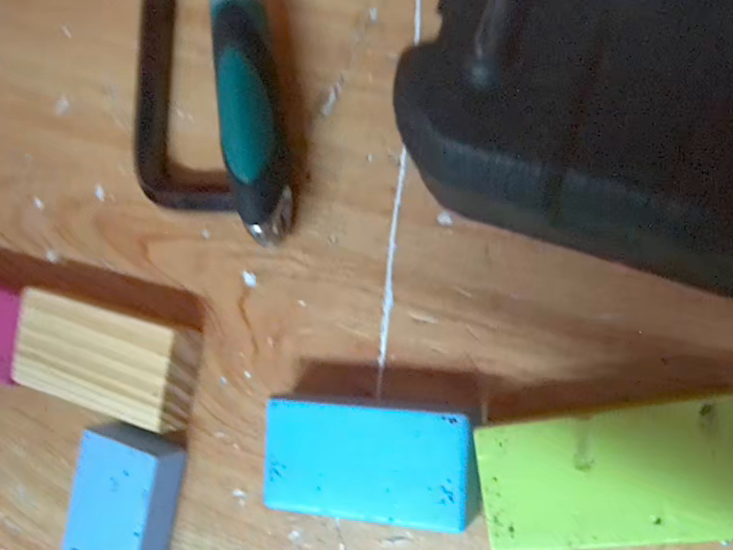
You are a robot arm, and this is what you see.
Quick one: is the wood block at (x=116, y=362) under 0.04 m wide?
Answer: yes
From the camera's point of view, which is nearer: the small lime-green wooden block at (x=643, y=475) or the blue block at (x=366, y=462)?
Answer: the small lime-green wooden block
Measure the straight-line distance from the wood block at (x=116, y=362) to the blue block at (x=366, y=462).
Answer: 0.086 m
